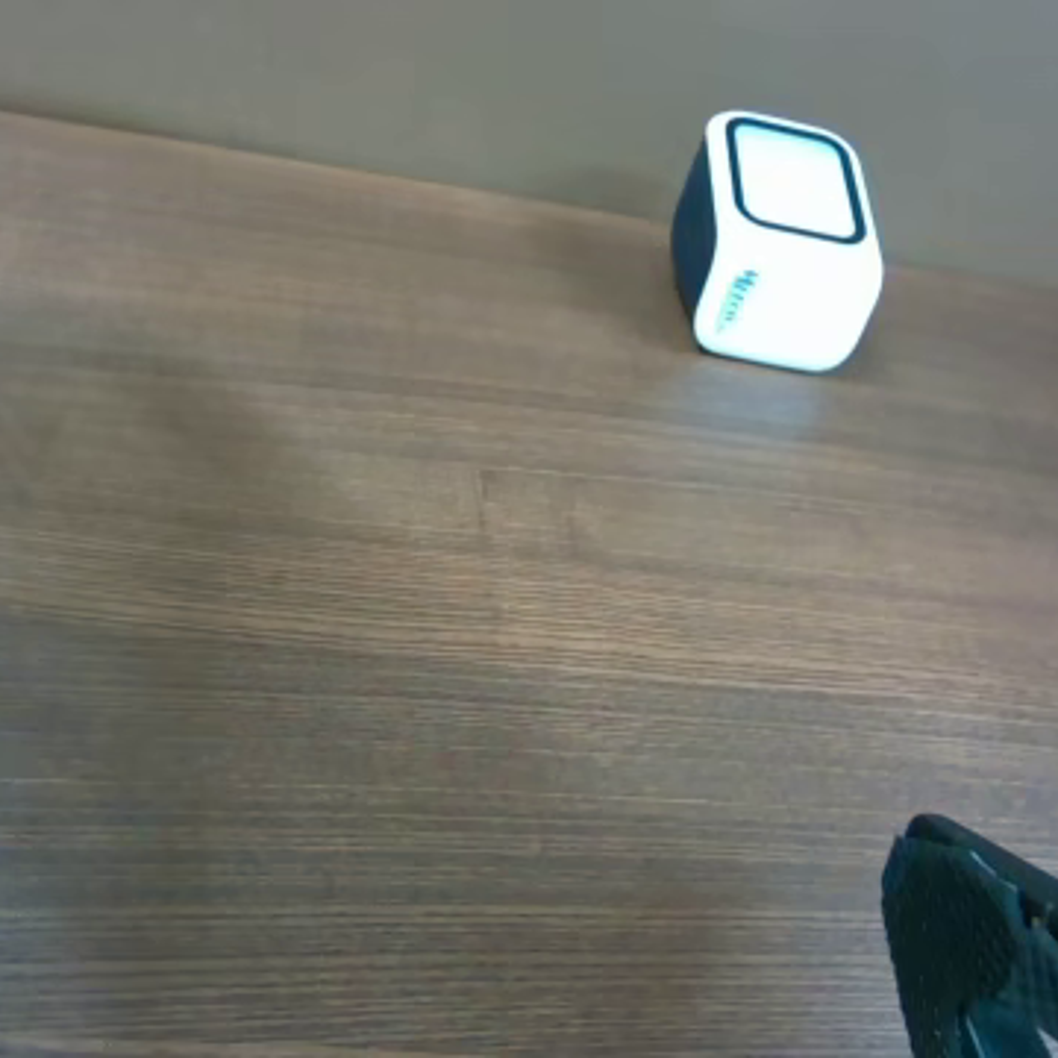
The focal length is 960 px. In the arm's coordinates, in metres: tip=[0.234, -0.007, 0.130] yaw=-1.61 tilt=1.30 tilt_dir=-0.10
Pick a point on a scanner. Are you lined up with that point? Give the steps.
Scanner: pixel (786, 242)
Going straight down, the gripper lands: below the picture
Offset right in the picture ≈ 0.201 m
Offset up in the picture ≈ 0.393 m
Picture right, in the arm's axes = (cos(yaw), sin(yaw)) = (cos(-1.61), sin(-1.61)) = (-0.039, -0.999)
Picture up, in the arm's axes = (-sin(yaw), cos(yaw)) = (0.999, -0.039)
Move = offset right × picture right + offset up × picture up = 0.201 × (-0.039, -0.999) + 0.393 × (0.999, -0.039) = (0.385, -0.216) m
New position = tip + move = (0.234, -0.007) + (0.385, -0.216) = (0.619, -0.223) m
Distance to move = √(0.385² + (-0.216)²) = 0.441 m
Lined up (within 0.02 m)? 0.441 ≥ 0.02, so no
